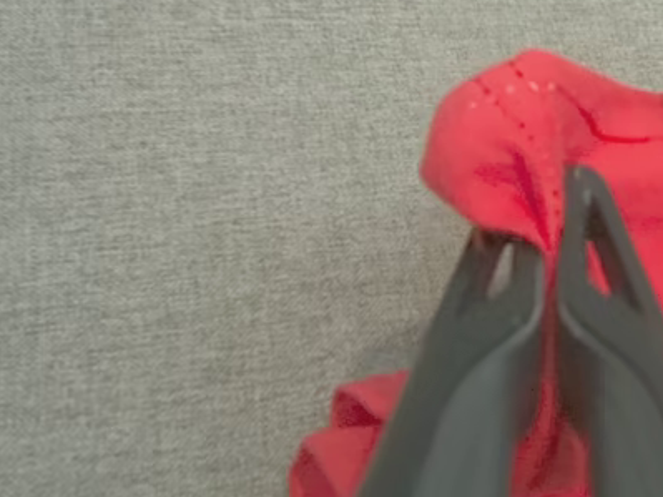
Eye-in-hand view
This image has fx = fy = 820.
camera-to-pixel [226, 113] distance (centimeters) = 19.5
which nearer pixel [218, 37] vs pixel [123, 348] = pixel [123, 348]
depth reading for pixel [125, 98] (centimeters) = 19.4
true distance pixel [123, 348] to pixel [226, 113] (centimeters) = 5.7
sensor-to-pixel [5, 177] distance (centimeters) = 18.4
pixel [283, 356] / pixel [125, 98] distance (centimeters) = 6.9
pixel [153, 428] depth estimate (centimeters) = 16.7
